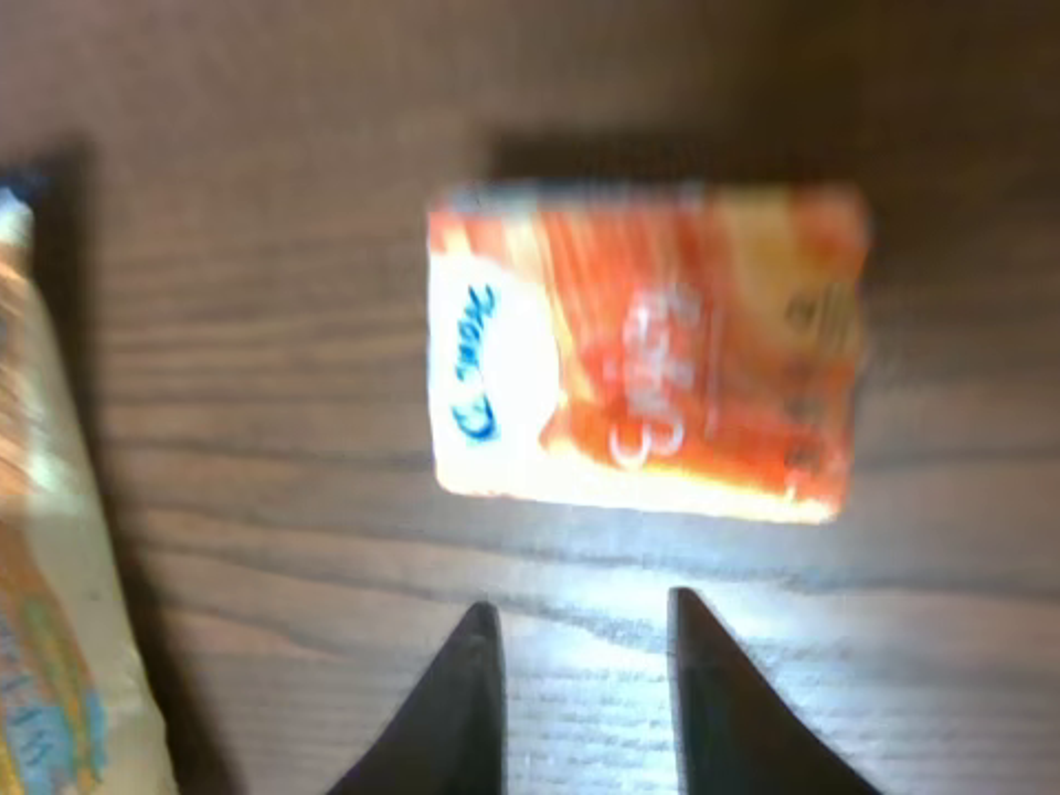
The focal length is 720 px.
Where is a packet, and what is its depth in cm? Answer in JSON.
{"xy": [648, 312], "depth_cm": 11.4}
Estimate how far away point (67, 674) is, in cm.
17.5
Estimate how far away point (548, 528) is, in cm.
16.2
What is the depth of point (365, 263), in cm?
16.0
